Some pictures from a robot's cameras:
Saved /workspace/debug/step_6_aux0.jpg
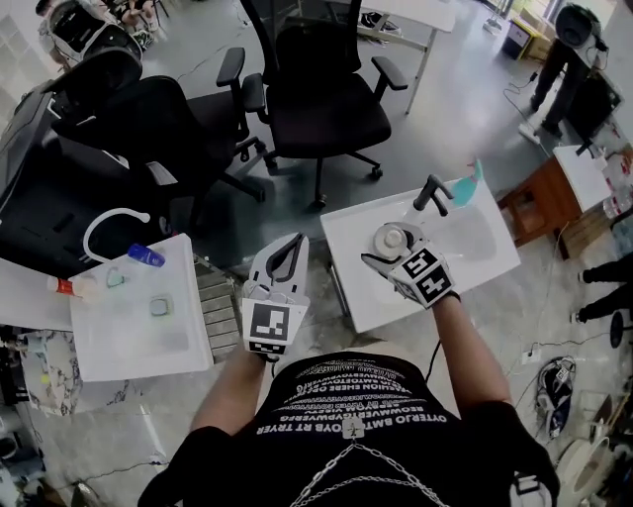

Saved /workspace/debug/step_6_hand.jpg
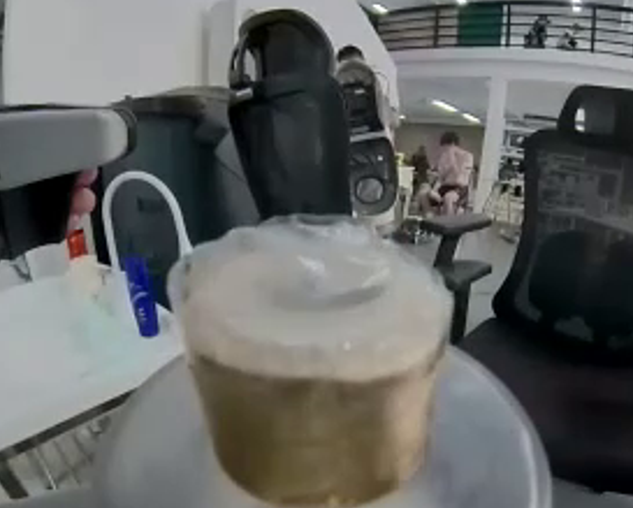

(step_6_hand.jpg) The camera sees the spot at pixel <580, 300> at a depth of 81 cm.
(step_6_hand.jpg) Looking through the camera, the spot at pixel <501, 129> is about 509 cm away.
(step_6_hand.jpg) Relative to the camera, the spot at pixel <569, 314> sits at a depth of 83 cm.
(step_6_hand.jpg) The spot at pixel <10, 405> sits 49 cm from the camera.
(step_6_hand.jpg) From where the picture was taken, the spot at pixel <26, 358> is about 63 cm away.
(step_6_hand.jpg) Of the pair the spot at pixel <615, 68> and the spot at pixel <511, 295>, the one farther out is the spot at pixel <615, 68>.
